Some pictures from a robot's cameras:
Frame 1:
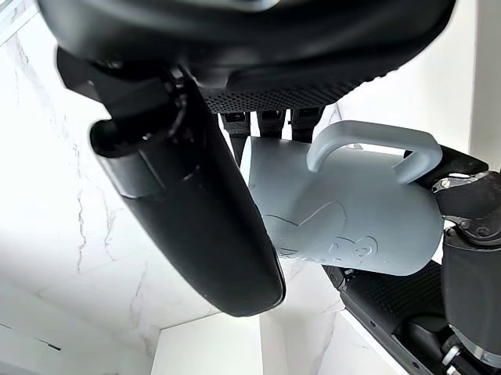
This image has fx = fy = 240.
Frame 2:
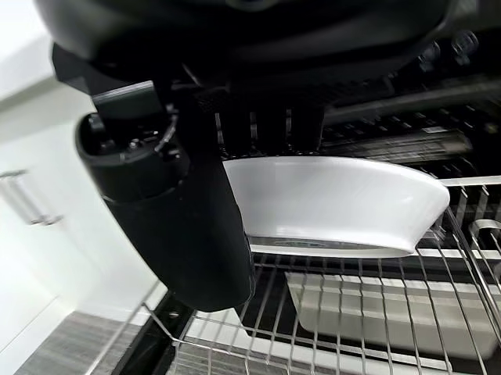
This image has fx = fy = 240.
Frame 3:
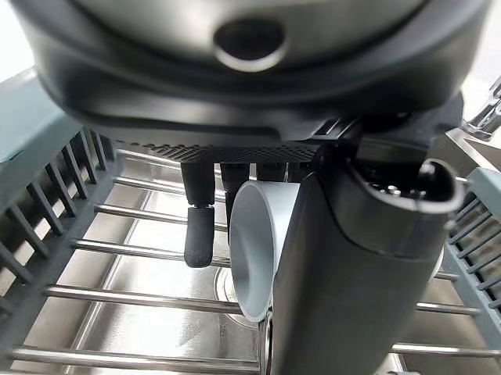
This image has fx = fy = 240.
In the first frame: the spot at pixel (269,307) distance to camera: 9.3 centimetres
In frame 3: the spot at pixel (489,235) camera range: 21.9 centimetres
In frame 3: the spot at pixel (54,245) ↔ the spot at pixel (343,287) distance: 16.3 centimetres
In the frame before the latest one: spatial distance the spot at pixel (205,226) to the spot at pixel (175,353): 26.3 centimetres
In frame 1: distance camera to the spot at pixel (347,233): 11.9 centimetres
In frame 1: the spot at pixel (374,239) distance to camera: 12.1 centimetres
